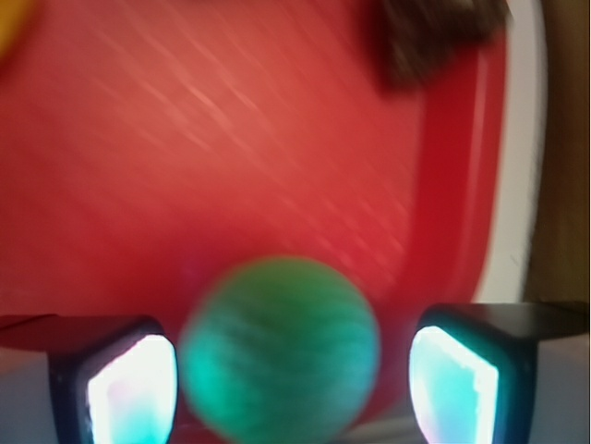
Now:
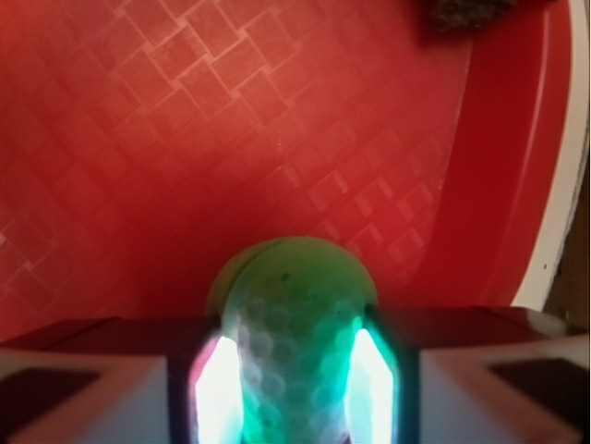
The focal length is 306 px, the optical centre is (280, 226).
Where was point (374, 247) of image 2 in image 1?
[363, 256]
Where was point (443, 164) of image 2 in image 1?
[411, 184]
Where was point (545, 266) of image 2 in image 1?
[517, 263]
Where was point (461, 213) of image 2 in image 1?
[430, 221]
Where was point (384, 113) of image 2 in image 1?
[358, 148]
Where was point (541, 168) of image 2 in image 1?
[487, 179]
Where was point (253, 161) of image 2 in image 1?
[260, 193]
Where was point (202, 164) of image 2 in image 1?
[220, 198]
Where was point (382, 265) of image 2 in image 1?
[372, 271]
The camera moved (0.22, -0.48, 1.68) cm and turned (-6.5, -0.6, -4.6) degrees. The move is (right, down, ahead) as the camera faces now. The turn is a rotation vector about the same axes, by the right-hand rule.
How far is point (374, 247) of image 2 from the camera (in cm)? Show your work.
Same point in image 1: (363, 256)
Lens distortion: small
With the camera's turn undone = (363, 256) rotated by (6.5, 0.6, 4.6) degrees = (365, 228)
Disparity in y = 228 - 247 = -19 px
Pixels from centre = 228 - 226 = 2 px
Depth = (focal length * move down - pixels from centre * move ahead) / disparity = (306 * (-0.48) - 2 * 1.68) / (-19) = (-146.88 - 3.36) / (-19) = -150.24 / (-19) = 7.9 cm
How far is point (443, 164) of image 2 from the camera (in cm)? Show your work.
Same point in image 1: (411, 184)
Lens distortion: small
With the camera's turn undone = (411, 184) rotated by (6.5, 0.6, 4.6) degrees = (422, 159)
Disparity in x = 422 - 443 = -21 px
Pixels from centre = 422 - 280 = 142 px
Depth = (focal length * move right - pixels from centre * move ahead) / disparity = (306 * 0.22 - 142 * 1.68) / (-21) = (67.32 - 238.56) / (-21) = -171.24 / (-21) = 8.2 cm
